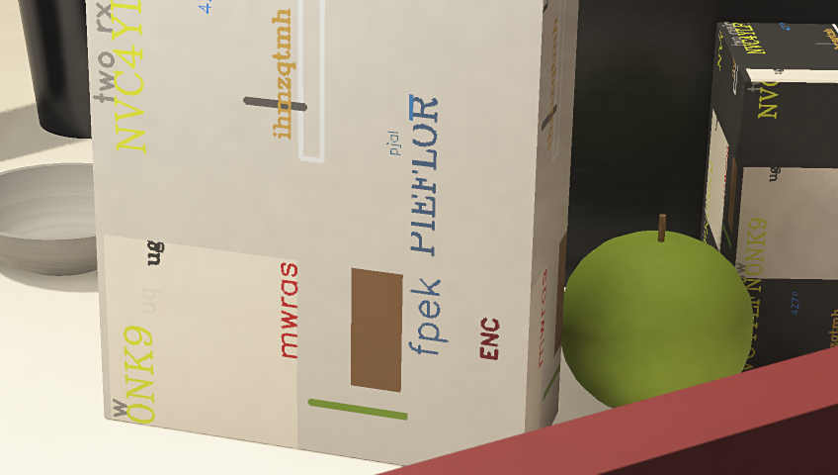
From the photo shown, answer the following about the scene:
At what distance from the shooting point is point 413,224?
698 mm

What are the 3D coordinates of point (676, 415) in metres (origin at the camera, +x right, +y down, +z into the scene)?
(0.050, 0.035, 0.400)

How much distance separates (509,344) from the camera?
705 mm

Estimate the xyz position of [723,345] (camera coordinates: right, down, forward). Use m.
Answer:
(0.110, 0.039, 0.743)

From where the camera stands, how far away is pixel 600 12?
837mm

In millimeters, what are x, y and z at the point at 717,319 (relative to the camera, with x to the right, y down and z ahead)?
(108, 29, 741)

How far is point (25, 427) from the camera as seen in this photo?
757mm

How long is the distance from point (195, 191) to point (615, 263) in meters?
0.156

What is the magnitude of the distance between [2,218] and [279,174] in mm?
250

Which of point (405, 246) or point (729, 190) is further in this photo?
point (729, 190)

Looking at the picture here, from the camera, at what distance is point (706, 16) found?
0.836 meters

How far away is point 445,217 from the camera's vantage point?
27.32 inches

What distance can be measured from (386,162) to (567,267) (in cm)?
20.6

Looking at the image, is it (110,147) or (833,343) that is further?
(833,343)

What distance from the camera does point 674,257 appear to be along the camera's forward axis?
0.748m

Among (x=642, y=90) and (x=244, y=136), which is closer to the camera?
(x=244, y=136)

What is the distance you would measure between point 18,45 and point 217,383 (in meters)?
0.502

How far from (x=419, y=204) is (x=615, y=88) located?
18.1 cm

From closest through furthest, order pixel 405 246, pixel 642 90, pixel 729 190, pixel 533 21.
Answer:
pixel 533 21, pixel 405 246, pixel 729 190, pixel 642 90

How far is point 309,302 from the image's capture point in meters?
0.721

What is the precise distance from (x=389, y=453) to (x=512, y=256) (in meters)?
0.092

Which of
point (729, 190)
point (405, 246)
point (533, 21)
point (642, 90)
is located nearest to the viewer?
point (533, 21)

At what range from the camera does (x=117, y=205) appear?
729 millimetres
